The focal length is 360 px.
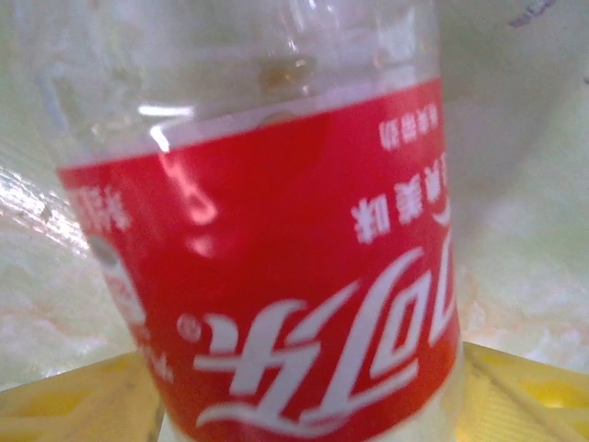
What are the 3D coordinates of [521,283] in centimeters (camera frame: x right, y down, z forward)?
(7.3, 2.0, 11.6)

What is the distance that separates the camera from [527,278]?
115 millimetres

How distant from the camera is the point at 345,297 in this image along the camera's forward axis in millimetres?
60

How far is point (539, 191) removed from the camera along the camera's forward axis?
0.10 meters

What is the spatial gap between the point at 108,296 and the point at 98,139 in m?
0.05

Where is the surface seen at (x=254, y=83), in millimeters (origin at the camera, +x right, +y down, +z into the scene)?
(-11, -35, 90)

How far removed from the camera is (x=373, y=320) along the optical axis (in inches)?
2.44

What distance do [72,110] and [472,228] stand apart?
0.379 feet

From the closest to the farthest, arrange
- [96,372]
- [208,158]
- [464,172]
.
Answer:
[208,158] → [96,372] → [464,172]

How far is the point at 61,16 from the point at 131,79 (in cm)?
2.0

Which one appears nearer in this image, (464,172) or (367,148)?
(367,148)

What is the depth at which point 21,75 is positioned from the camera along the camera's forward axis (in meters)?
0.09

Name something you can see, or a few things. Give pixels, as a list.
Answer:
- clear red-label bottle (276, 276)

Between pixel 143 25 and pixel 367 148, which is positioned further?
pixel 143 25

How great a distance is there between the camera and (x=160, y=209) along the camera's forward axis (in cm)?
5.7

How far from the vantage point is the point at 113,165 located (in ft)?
0.19

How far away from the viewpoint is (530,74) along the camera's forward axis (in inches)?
3.68
